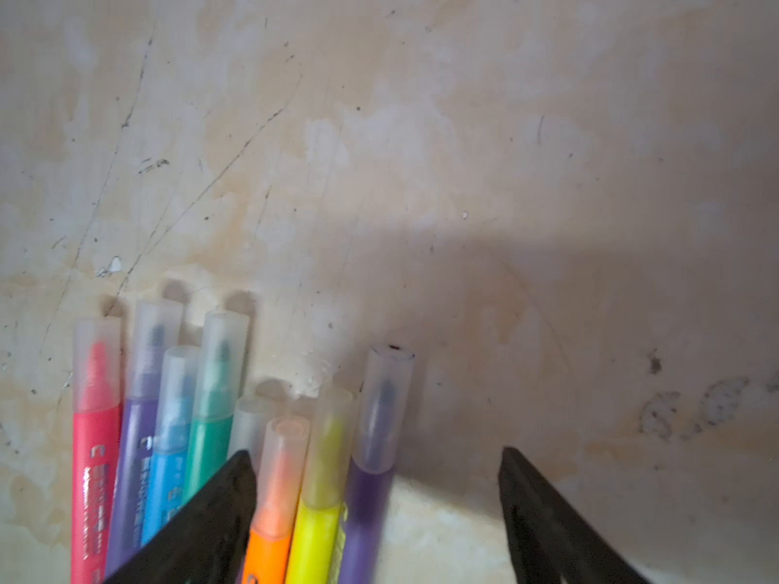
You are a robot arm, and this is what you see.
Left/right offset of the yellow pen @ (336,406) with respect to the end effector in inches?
My estimate is 0.6 inches to the left.

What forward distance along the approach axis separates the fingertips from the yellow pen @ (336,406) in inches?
Close to 1.1 inches.

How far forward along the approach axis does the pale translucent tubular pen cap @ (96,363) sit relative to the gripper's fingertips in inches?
1.8 inches from the fingertips.

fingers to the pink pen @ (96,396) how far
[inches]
That's about 5.0 inches.

